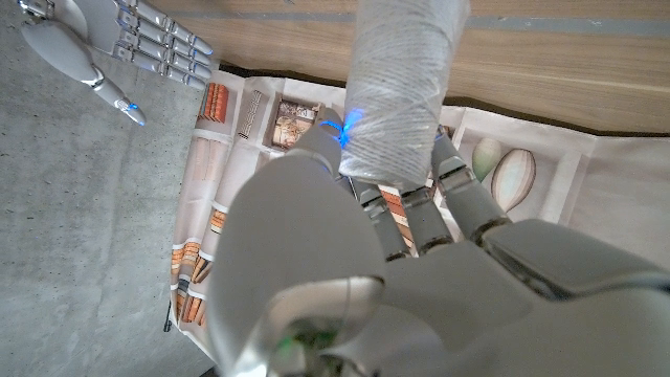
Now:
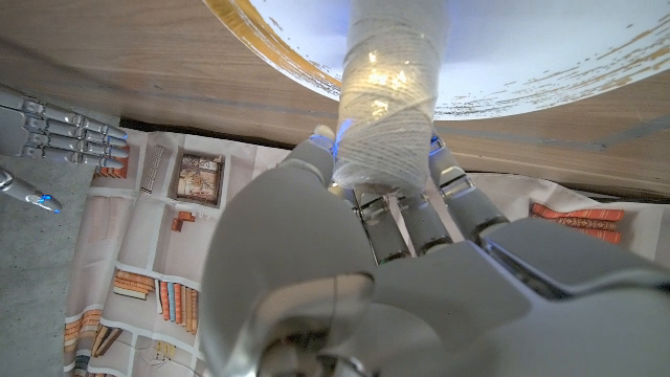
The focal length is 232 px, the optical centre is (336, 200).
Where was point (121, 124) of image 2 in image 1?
[221, 68]
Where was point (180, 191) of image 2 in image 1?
[275, 139]
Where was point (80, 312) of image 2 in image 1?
[183, 242]
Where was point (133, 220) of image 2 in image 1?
[229, 164]
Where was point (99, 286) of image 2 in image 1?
[198, 222]
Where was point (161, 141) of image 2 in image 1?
[259, 87]
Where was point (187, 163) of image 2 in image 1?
[285, 110]
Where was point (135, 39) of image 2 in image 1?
out of view
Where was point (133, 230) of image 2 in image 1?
[229, 174]
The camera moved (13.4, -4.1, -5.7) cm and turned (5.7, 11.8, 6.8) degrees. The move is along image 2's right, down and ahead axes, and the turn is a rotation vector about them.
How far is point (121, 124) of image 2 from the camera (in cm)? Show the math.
Match in image 1: (221, 68)
Lens distortion: small, but non-square pixels can throw off triangulation
Estimated depth ≈ 80.9 cm
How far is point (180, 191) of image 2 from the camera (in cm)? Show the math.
Match in image 1: (275, 139)
Lens distortion: small
With the camera's turn undone = (275, 139) rotated by (-5.7, -11.8, -6.8) degrees = (216, 170)
Parallax in x = 216 − 180 = 36 px
Pixels from centre = 216 − 336 = -120 px
Depth = (focal length × move right − pixels from centre × move ahead) ÷ parallax = (232 × 13.4 − (-120) × (-5.7)) ÷ 36 = (3108.8 − 684) ÷ 36 = 2424.8 ÷ 36 = 67.4 cm
